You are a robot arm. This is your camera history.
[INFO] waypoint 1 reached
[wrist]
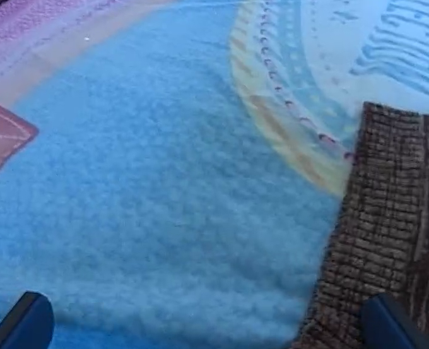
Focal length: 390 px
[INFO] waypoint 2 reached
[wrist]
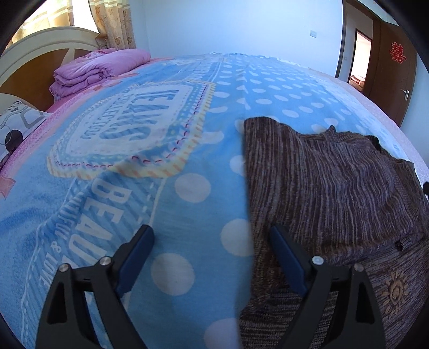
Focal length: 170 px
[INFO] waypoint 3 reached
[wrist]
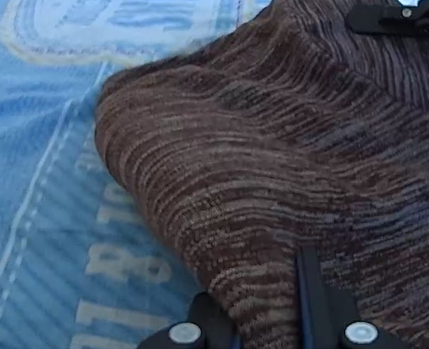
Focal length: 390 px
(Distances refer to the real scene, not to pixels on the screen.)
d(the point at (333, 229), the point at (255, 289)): 4.9cm
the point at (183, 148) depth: 13.8cm
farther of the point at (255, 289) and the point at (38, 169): the point at (38, 169)
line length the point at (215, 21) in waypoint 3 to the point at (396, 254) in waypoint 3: 33.1cm
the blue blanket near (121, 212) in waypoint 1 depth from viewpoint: 14.7cm
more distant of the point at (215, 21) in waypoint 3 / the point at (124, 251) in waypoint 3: the point at (215, 21) in waypoint 3
